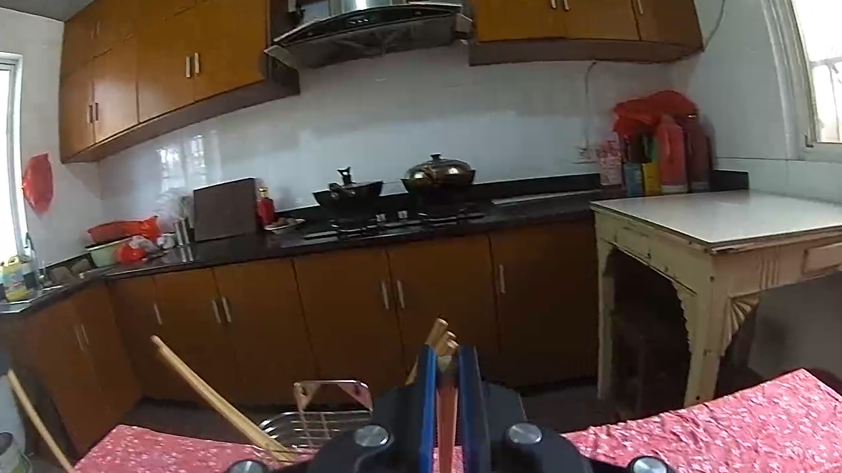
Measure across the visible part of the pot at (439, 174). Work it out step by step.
Physical size ≈ 28.5 cm
Edge pixels: (404, 176), (474, 171)
Apparent size = √((474 - 404)² + (176 - 171)²) = 70 px
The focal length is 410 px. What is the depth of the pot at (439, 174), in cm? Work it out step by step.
Depth = focal length × physical size / apparent size = 410 × 28.5 / 70 = 166.9 cm
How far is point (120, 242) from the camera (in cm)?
172.2
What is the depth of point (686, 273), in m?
0.746
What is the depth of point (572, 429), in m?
1.329
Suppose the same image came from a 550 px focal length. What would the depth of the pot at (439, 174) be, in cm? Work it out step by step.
Depth = focal length × physical size / apparent size = 550 × 28.5 / 70 = 223.9 cm
